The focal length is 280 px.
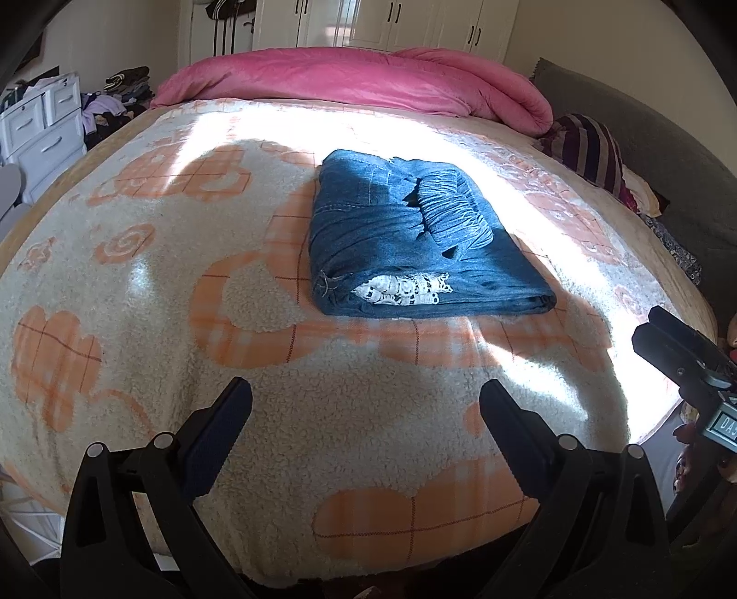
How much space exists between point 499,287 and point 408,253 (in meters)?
0.091

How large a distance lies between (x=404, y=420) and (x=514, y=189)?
425 millimetres

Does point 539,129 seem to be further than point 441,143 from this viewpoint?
Yes

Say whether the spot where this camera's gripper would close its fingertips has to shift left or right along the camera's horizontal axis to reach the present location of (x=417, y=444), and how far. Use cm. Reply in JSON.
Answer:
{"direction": "right", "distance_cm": 2.7}

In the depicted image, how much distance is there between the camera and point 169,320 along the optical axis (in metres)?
0.150

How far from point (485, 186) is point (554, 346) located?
0.279m

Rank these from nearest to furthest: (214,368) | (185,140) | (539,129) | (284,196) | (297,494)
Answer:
(297,494)
(214,368)
(284,196)
(185,140)
(539,129)

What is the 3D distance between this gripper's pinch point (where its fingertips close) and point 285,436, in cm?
5.1

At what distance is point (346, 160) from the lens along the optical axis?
0.782 ft

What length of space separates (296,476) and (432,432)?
0.076 meters

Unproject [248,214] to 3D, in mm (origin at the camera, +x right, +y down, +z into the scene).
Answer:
(-107, -81, 233)

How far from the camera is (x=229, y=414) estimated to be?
8.7 centimetres

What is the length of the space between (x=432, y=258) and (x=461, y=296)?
2.00 inches

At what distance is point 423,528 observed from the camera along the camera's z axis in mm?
114

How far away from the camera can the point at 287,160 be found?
316 millimetres

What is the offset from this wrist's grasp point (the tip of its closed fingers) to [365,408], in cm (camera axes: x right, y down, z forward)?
(0.0, 2.2, 1.4)

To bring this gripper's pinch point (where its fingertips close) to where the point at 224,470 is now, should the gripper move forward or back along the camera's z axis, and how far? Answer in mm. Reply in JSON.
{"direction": "back", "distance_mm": 21}

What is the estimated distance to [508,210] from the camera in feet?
1.096

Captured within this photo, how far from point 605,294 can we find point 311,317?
33.2 cm

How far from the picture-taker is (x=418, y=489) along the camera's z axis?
12.3 centimetres

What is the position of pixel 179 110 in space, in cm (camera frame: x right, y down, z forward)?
(-46.0, -47.5, 45.6)

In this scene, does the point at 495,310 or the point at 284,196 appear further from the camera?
the point at 284,196

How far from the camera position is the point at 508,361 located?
6.95 inches

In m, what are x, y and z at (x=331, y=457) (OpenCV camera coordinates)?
(-0.017, 0.077, 0.125)

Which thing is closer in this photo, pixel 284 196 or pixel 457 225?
pixel 457 225

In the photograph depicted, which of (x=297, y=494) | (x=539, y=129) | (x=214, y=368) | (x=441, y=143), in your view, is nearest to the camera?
(x=297, y=494)

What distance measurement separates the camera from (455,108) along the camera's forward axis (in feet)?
2.609
